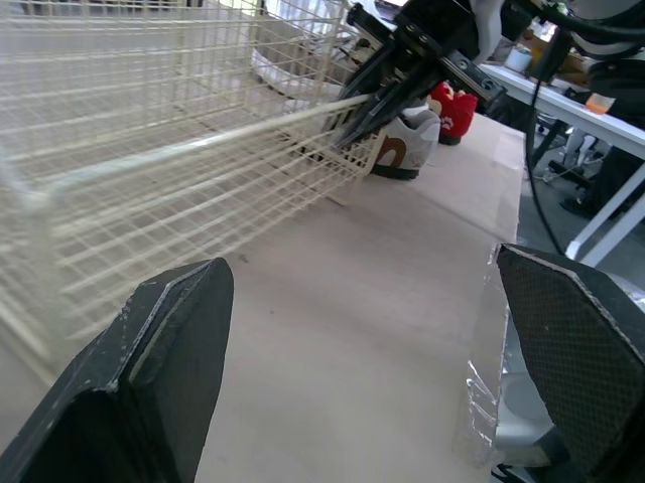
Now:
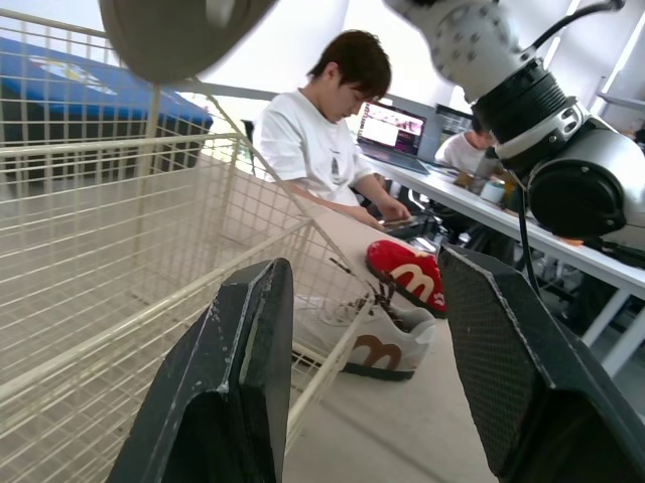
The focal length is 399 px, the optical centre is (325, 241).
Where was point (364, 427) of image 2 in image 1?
[367, 197]
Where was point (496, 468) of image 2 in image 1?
on the gripper
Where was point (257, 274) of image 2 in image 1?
on the gripper
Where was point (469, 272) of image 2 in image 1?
on the gripper
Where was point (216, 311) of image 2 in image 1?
on the gripper
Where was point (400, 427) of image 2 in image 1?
[400, 201]
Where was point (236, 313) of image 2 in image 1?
on the gripper
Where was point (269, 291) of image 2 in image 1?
on the gripper
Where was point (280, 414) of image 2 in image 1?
on the gripper
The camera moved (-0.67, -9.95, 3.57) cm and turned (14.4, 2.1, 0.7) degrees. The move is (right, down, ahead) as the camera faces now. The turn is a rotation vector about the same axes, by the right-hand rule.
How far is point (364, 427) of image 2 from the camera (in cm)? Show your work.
In image 1: (367, 197)
Lens distortion: small
Corrected for the turn = (367, 197) rotated by (-14.4, -2.1, -0.7) degrees = (352, 297)
Shift in y = 297 - 427 = -130 px
Pixels from centre = 297 - 241 = 56 px
Depth = (focal length * move down - pixels from centre * move ahead) / shift = (399 * (-9.95) - 56 * 3.57) / (-130) = (-3970.05 - 199.92) / (-130) = -4169.97 / (-130) = 32.1 cm
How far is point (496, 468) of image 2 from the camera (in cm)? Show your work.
In image 1: it moves with the camera, so can't triangulate
Depth ~ 6.9 cm
